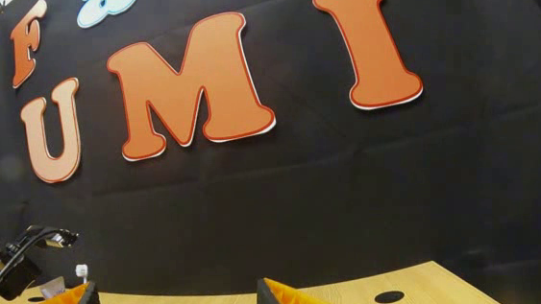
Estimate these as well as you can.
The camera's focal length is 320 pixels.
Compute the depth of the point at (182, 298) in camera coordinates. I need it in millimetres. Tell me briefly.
Approximately 604mm.
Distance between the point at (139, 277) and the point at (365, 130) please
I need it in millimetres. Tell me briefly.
~630mm
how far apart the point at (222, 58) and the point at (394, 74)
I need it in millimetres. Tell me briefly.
It comes to 347mm.
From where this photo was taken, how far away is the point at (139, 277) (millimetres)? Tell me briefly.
I'd say 653mm.
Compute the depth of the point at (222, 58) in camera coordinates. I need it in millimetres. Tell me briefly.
Maybe 606mm.
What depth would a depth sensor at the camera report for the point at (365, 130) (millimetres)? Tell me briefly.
That's 562mm.
